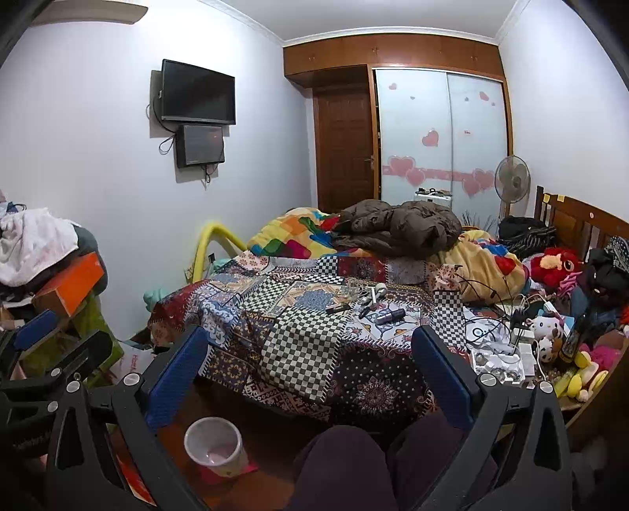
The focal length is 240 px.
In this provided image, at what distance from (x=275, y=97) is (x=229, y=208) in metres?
1.425

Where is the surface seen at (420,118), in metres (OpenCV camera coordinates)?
(1.162, -1.440, 1.963)

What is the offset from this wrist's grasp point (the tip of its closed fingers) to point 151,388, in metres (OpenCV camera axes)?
(-0.059, 0.012, -0.062)

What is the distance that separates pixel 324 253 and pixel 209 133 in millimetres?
1170

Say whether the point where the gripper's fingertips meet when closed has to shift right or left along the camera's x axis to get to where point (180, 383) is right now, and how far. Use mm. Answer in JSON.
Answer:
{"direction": "left", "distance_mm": 56}

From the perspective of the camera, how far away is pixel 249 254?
1.204m

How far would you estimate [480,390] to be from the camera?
6.2cm

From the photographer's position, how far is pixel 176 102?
1.091m

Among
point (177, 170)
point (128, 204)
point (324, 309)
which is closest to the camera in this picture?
point (324, 309)

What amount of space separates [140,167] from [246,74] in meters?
1.398

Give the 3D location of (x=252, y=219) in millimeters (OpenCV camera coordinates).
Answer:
(-494, -374, 2185)

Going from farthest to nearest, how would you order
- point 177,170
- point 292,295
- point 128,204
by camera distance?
point 177,170 → point 128,204 → point 292,295

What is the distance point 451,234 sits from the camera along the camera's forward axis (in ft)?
2.891

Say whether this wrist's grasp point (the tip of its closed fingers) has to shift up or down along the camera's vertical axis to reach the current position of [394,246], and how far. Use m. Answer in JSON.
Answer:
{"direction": "up", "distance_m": 0.088}

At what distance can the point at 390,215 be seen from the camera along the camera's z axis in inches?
35.76

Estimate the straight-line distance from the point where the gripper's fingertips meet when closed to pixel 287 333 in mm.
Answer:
537

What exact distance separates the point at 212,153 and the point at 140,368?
55.61 inches

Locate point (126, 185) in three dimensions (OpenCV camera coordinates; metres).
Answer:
(-0.987, -0.406, 1.018)

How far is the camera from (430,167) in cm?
212.5

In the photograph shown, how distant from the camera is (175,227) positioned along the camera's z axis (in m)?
1.402

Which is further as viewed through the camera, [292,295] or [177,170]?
[177,170]

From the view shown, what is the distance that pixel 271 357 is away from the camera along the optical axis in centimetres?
60.3

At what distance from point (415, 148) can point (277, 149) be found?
1.458 meters

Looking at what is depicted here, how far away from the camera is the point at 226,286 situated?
82.1 cm

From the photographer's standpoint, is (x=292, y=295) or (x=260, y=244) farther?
(x=260, y=244)

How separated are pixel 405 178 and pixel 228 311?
2253 mm

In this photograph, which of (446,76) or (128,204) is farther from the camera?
(446,76)
